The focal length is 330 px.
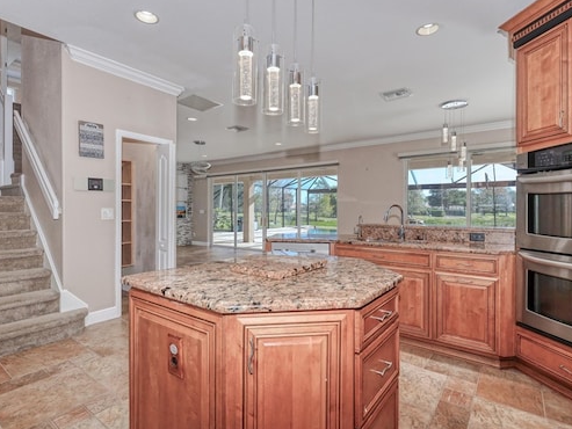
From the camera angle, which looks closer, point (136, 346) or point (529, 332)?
point (136, 346)

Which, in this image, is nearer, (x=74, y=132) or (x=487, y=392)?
(x=487, y=392)

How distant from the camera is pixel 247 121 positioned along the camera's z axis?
5.52 meters

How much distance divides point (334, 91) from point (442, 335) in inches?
114

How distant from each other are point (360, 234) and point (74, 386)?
9.74ft

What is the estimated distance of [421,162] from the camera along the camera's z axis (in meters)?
6.47

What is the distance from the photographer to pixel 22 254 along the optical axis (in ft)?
10.5

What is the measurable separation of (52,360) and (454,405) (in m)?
2.90

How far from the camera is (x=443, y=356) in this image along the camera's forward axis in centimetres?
279

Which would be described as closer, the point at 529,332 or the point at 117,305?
the point at 529,332

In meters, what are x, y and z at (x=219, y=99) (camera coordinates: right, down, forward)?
(-0.87, -1.53, 4.35)

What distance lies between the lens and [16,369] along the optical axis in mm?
2397

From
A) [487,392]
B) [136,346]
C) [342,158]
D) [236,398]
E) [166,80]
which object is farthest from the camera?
[342,158]

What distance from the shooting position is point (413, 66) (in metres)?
3.35

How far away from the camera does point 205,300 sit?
1.14 meters

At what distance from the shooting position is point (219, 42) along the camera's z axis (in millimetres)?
2859

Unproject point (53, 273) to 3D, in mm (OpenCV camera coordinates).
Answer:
(-2264, 570, 3196)

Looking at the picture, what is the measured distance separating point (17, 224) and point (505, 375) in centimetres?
471

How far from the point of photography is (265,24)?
257 cm

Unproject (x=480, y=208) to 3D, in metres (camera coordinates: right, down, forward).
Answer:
(3.44, -0.12, 5.90)

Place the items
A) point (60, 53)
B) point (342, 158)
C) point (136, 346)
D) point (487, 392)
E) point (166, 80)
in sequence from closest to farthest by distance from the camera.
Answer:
1. point (136, 346)
2. point (487, 392)
3. point (60, 53)
4. point (166, 80)
5. point (342, 158)

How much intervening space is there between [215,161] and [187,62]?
6.61 metres

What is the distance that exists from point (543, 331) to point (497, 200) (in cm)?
409
